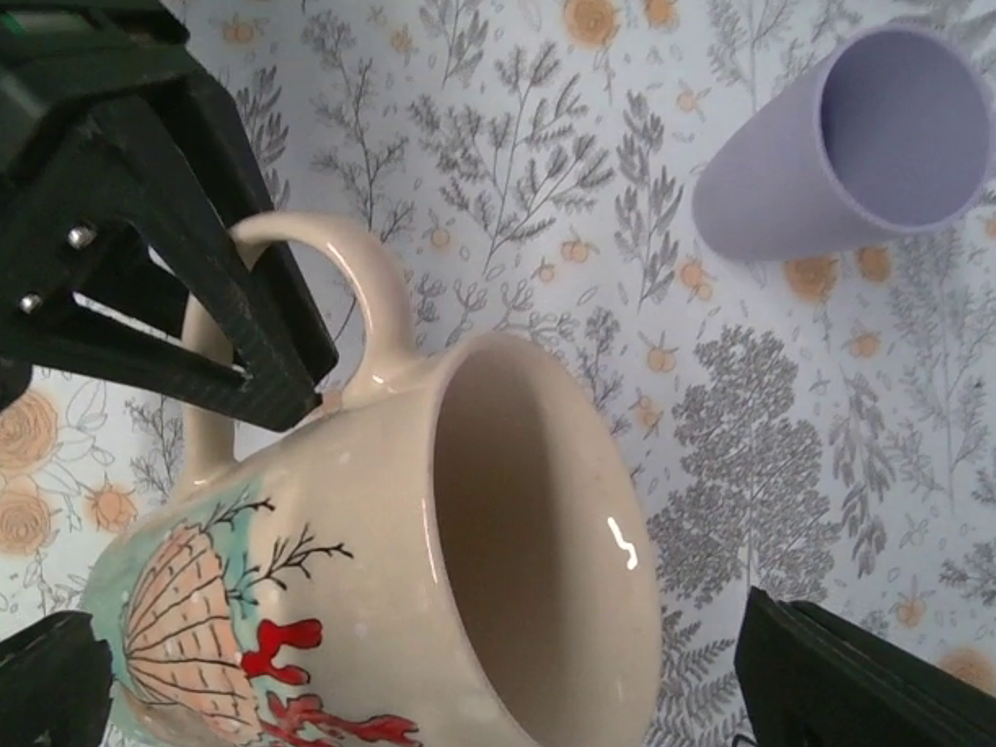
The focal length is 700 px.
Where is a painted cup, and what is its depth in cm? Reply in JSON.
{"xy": [375, 604], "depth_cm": 11.8}
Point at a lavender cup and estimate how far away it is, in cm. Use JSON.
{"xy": [854, 167], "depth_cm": 30.6}
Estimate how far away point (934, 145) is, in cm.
27.7
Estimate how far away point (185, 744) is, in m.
0.181
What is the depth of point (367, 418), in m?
0.136
